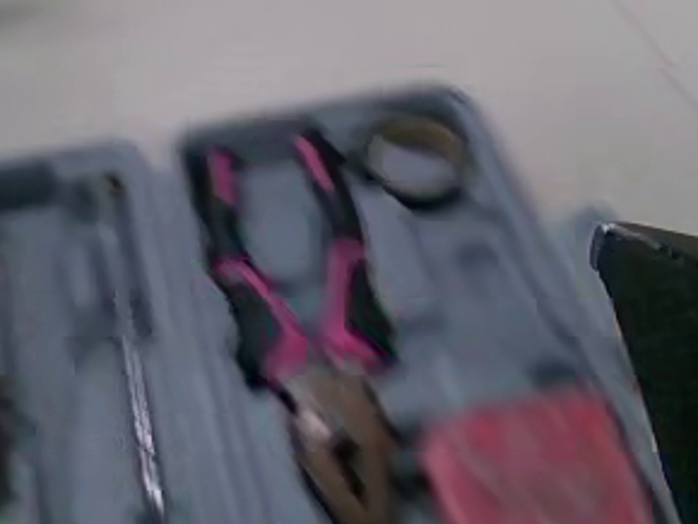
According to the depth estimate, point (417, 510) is 0.287 meters from the camera.
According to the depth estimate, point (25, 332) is 0.308 meters from the camera.
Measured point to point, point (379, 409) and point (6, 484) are 0.116 meters apart.
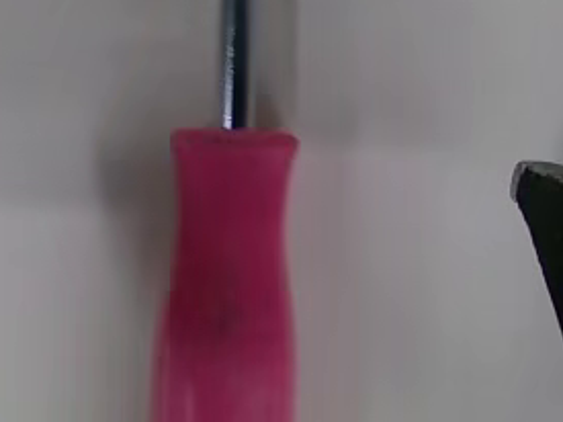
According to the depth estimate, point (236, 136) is 0.111 meters from the camera.
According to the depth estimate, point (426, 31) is 0.120 meters from the camera.
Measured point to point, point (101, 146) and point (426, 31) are 0.051 meters apart.
